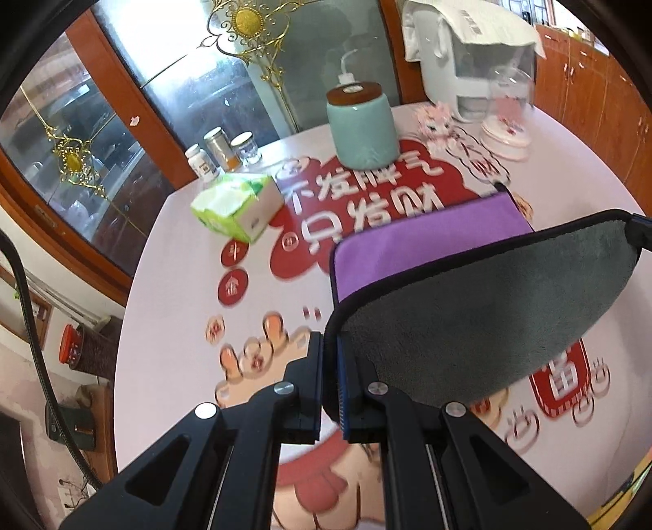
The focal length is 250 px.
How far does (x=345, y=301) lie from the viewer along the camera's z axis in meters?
0.135

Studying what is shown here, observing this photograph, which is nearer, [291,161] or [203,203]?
[203,203]

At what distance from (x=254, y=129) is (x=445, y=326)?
65.3cm

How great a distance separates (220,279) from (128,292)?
1064 mm

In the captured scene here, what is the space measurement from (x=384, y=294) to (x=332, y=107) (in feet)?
1.053

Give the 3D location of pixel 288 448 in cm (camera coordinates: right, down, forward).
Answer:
(-3.8, 18.2, 21.9)

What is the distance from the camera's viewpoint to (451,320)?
12.6cm

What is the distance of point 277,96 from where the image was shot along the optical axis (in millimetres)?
500

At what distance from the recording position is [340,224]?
0.353m

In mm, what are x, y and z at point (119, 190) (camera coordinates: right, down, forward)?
(-1276, -535, 1107)

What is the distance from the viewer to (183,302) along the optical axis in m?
0.371

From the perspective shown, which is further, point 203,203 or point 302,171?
point 302,171

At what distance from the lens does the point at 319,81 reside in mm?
488

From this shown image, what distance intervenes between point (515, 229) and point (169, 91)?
0.762m

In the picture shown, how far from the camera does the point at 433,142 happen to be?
37.1 cm

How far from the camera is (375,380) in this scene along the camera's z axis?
0.084 m

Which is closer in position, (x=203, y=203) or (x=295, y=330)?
(x=295, y=330)

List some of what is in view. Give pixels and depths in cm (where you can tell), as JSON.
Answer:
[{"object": "teal jar", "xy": [362, 126], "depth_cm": 32.3}, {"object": "towel", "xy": [481, 321]}, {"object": "green tissue box", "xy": [234, 207], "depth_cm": 34.4}]
